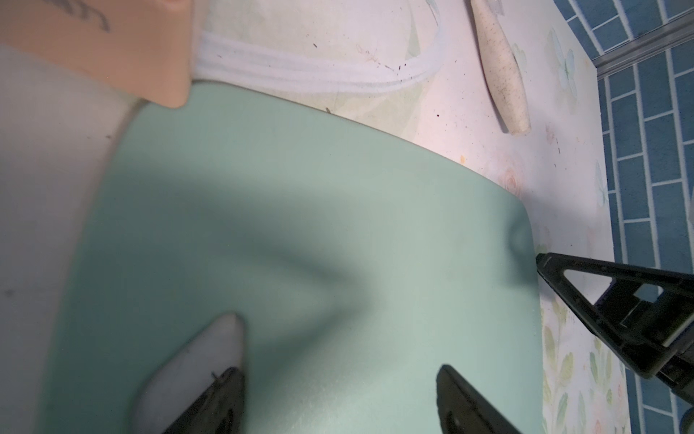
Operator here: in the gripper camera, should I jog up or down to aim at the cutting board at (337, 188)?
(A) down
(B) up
(B)

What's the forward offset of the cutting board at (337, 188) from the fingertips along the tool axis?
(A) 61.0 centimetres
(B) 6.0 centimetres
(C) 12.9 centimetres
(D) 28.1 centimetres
(B)

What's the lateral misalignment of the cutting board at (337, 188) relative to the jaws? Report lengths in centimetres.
left: 0.2 centimetres

